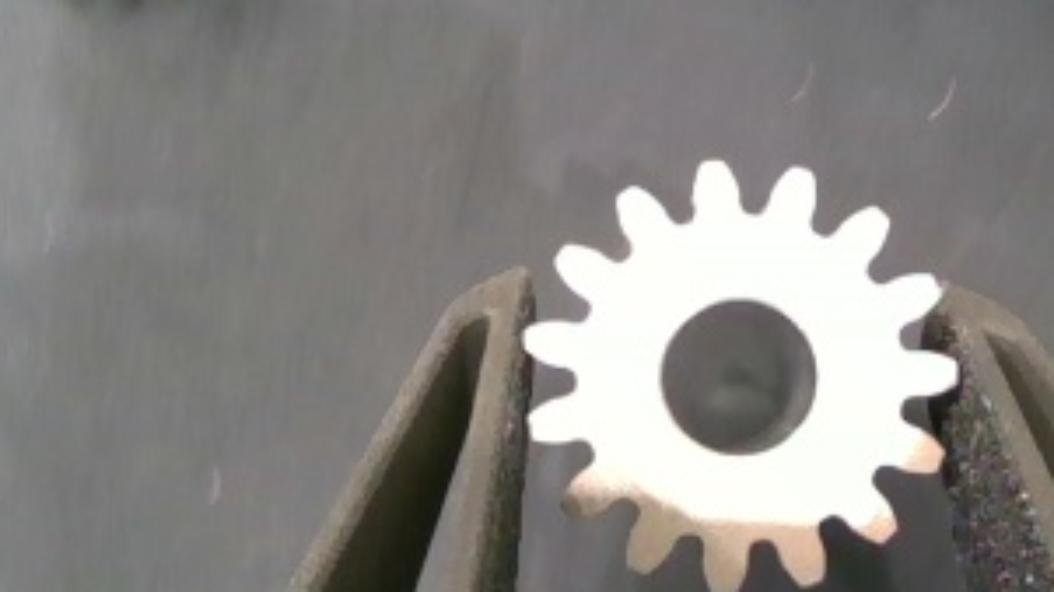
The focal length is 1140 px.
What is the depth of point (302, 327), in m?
0.17
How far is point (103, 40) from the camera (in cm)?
17.3
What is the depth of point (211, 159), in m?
0.17
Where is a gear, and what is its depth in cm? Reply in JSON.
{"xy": [747, 492], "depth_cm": 10.5}
